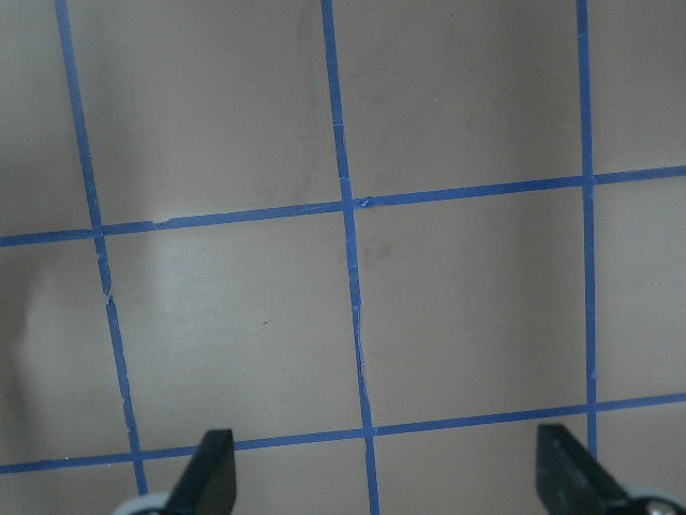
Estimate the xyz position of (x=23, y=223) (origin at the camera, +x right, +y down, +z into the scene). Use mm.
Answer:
(-310, -34, 478)

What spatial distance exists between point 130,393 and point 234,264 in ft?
0.568

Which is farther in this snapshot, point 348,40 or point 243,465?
point 243,465

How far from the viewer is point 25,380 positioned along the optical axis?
50.3 centimetres

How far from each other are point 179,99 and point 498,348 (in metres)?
0.397

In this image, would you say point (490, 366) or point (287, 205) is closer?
point (287, 205)

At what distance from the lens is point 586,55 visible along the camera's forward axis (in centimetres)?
46.5

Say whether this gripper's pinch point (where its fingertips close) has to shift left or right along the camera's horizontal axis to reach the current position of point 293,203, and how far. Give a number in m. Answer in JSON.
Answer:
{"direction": "left", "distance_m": 0.062}

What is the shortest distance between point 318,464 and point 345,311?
0.169 m

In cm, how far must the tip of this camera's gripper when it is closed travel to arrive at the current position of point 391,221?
34.2

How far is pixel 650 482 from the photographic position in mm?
541

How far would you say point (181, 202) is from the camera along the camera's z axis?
1.572 feet

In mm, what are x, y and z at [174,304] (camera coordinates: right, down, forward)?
(-170, 45, 495)

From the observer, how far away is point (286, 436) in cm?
52.2

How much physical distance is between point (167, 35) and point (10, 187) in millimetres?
208

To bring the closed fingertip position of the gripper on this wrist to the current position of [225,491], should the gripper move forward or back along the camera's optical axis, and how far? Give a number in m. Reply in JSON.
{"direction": "back", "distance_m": 0.025}

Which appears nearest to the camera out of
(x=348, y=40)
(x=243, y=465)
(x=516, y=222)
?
(x=348, y=40)

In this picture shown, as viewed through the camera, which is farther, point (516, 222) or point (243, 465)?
point (243, 465)

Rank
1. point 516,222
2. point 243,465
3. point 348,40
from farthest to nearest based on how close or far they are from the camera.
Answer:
point 243,465 > point 516,222 > point 348,40

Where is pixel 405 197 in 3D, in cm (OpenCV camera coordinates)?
(5.9, -5.9, 48.4)

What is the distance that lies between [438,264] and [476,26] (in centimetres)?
22.5

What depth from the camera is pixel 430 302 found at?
50.2cm

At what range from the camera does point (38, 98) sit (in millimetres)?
460

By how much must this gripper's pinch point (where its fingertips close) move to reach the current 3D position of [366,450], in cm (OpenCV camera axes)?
(1.0, 14.4, 36.6)

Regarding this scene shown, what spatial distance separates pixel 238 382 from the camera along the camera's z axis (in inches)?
20.12

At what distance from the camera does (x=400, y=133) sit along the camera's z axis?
47.4 centimetres

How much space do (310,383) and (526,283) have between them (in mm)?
242
